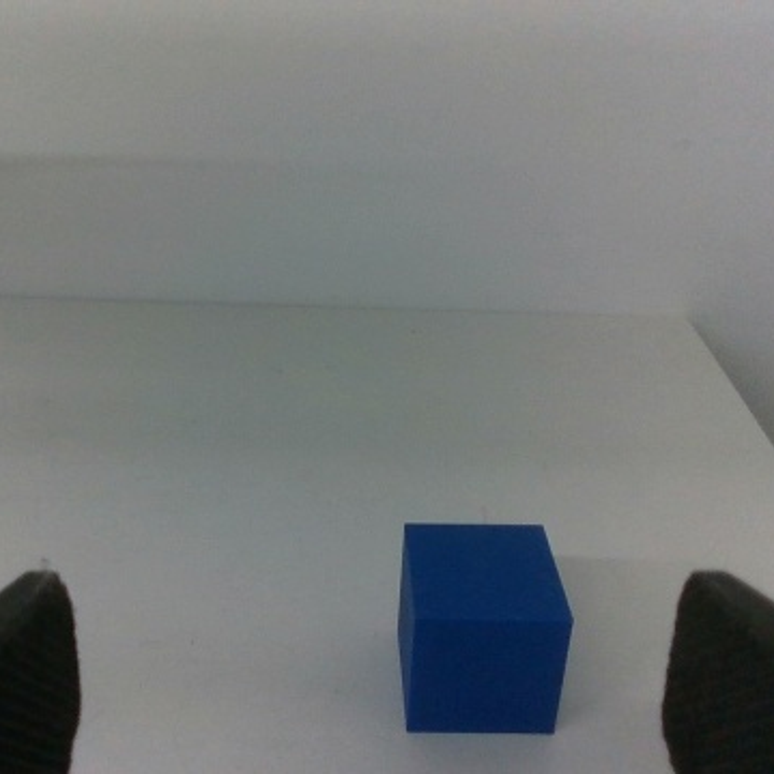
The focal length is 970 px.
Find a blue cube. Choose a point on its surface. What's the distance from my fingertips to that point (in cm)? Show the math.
Where the fingertips would meet: pixel (368, 654), depth: about 11.9 cm
Blue cube: pixel (482, 594), depth: about 31.2 cm
Ahead = object depth - fingertip depth = 31.2 - 11.9 = 19.3 cm
Right of the fingertips: about 4.9 cm
Down from the fingertips: about 3.3 cm
Straight-line distance = sqrt(ahead^2 + right^2 + down^2) = sqrt(19.3^2 + 4.9^2 + 3.3^2) = 20.2 cm
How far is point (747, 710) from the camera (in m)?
0.100
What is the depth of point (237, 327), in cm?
61.5
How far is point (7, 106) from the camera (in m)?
0.593
